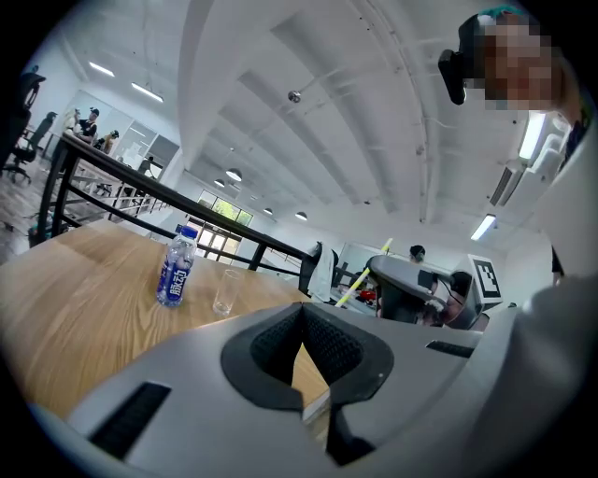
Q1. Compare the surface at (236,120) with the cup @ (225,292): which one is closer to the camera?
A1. The cup @ (225,292).

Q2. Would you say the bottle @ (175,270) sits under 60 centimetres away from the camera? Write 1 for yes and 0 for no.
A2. 1

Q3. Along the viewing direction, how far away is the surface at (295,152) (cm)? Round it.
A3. 406 centimetres.

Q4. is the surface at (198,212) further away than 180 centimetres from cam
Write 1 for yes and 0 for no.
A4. 0

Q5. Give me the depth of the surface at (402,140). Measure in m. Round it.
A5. 2.22 metres.

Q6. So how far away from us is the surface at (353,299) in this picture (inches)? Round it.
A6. 63 inches.

